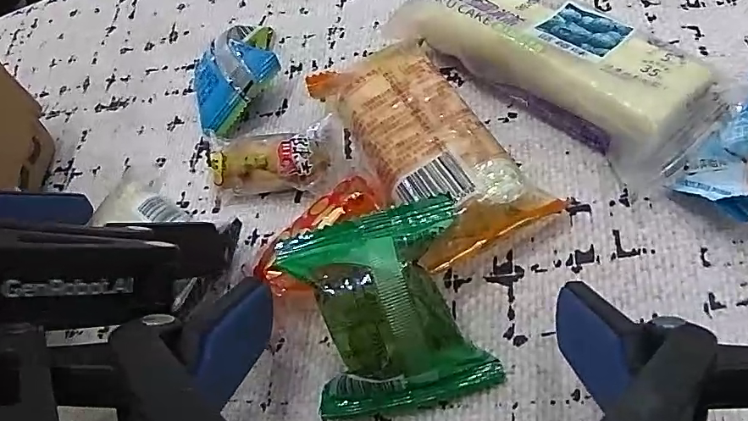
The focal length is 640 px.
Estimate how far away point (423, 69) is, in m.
0.23
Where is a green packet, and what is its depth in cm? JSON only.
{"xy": [389, 319], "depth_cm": 16.7}
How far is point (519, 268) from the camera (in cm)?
19.7
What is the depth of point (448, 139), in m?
0.21
